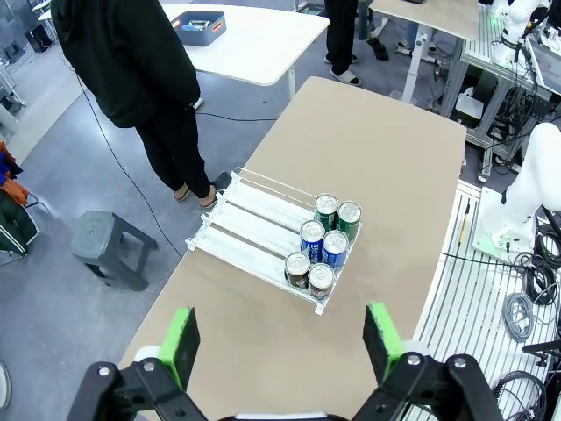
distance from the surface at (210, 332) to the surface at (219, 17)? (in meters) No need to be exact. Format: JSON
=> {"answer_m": 1.40}
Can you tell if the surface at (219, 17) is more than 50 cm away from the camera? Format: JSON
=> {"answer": true}
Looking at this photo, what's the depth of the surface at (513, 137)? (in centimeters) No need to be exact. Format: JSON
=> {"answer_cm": 165}
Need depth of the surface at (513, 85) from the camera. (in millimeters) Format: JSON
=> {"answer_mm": 1318}
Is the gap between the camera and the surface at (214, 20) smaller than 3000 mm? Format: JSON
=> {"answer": true}
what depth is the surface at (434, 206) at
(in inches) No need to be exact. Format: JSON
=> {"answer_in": 31}
